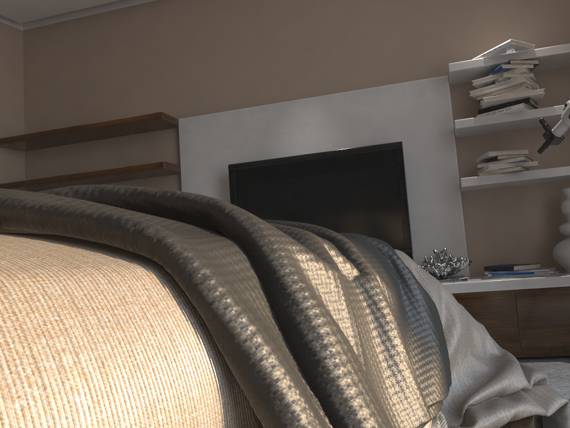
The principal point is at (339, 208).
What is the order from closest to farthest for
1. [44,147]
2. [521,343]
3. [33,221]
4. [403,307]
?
[33,221], [403,307], [521,343], [44,147]

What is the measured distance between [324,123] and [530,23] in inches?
53.4

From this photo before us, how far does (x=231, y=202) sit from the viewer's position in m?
3.05

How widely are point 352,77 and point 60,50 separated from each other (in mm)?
2279

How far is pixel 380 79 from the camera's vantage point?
3.07 meters

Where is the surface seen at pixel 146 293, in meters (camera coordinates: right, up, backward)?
(-0.13, -0.06, -0.34)

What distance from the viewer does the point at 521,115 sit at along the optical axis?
8.64 feet

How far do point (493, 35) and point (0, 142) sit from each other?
341 cm

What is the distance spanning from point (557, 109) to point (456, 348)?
2.10m

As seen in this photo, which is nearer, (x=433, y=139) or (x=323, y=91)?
(x=433, y=139)

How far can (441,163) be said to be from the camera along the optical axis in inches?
114

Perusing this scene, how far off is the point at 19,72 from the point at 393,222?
311 cm

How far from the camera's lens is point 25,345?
243mm

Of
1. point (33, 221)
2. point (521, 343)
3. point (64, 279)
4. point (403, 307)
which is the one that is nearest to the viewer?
point (64, 279)

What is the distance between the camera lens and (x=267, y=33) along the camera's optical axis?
3.29 metres

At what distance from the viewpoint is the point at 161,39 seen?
3486 millimetres

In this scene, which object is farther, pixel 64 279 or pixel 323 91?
pixel 323 91

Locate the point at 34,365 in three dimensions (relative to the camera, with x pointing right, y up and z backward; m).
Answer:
(-0.15, -0.08, -0.24)

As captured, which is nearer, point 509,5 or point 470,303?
point 470,303

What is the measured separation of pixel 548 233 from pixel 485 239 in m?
0.34

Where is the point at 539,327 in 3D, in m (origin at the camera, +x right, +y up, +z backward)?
(0.95, -0.56, -2.33)

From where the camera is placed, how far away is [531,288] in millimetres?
2351

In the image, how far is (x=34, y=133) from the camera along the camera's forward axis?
340 centimetres
